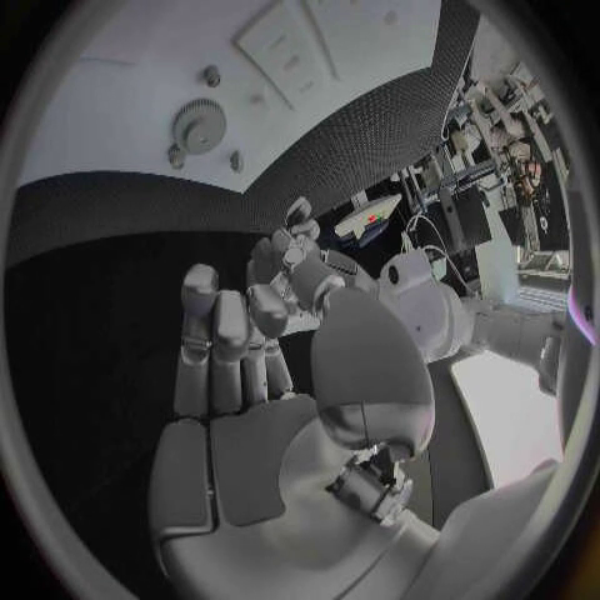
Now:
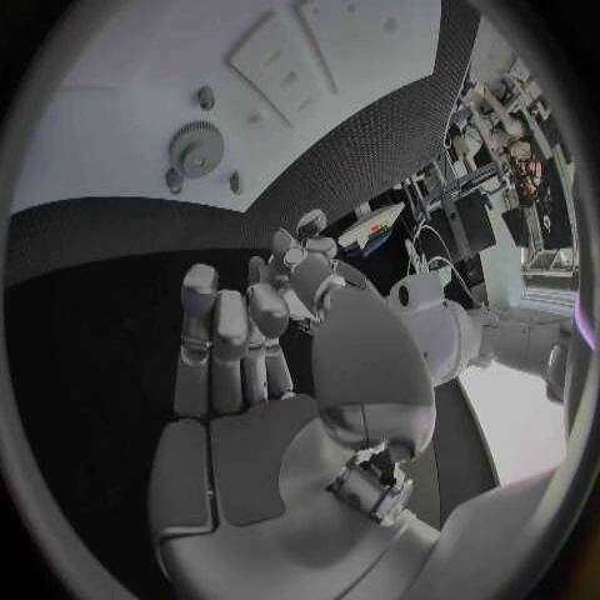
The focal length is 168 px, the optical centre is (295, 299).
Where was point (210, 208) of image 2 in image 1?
[210, 186]
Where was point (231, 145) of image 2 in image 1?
[234, 124]
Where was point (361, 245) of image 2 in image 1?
[358, 235]
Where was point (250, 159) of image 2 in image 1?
[251, 139]
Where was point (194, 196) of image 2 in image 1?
[195, 174]
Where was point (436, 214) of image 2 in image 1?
[433, 207]
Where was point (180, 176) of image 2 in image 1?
[183, 153]
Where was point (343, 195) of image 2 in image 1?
[340, 182]
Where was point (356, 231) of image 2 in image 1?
[353, 221]
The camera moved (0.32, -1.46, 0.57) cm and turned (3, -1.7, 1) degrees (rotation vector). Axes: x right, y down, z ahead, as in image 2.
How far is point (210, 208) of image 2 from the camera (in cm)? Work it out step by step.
Match in image 1: (210, 186)
Lens distortion: too large to triangulate
Depth by eye ≈ 25.4 cm
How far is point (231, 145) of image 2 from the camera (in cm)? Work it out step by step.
Match in image 1: (234, 124)
Lens distortion: too large to triangulate
Depth by eye ≈ 16.3 cm
